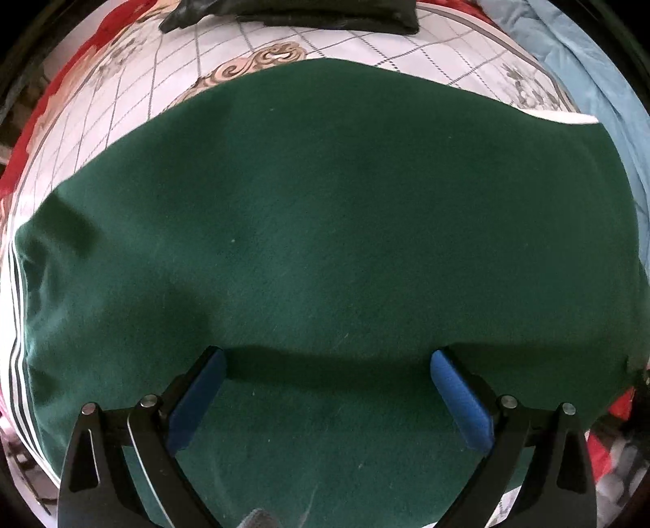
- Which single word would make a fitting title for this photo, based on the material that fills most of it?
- Fabric
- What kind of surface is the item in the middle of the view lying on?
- It is lying on a white cloth with a diamond-line pattern and scroll decorations.
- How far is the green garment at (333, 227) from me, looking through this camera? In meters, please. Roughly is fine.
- about 0.12 meters
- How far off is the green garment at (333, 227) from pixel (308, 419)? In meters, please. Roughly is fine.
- about 0.09 meters
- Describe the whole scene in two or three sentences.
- A large piece of dark green fabric is spread out beneath two black gripper fingers with blue pads. Under it is a white cloth with a quilted diamond pattern and scroll designs, with red fabric beyond. A shiny black item lies at the top, and light blue fabric is at the upper right.
